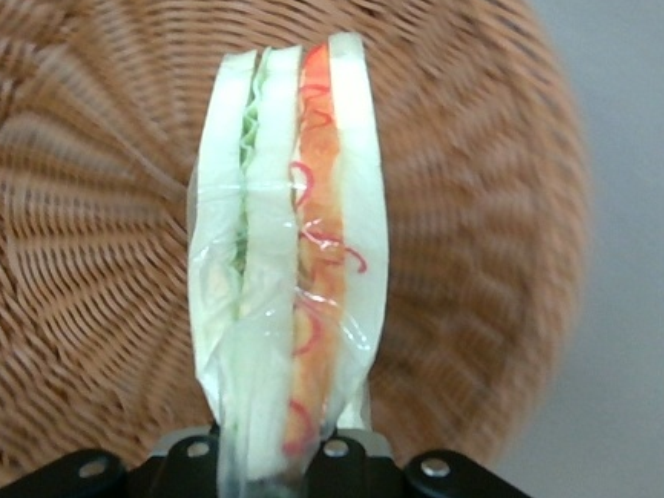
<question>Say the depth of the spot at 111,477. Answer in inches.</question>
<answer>Maybe 4.4in.</answer>
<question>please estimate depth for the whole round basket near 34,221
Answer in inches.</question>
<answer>The whole round basket near 34,221 sits about 10.9in away.</answer>
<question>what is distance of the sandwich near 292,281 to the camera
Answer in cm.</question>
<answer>About 14.0cm from the camera.</answer>
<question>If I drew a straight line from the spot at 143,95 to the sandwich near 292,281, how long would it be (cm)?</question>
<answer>Around 16.2cm.</answer>
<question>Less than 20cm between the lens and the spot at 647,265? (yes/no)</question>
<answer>No</answer>
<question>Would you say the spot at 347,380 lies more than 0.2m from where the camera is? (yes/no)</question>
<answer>No</answer>
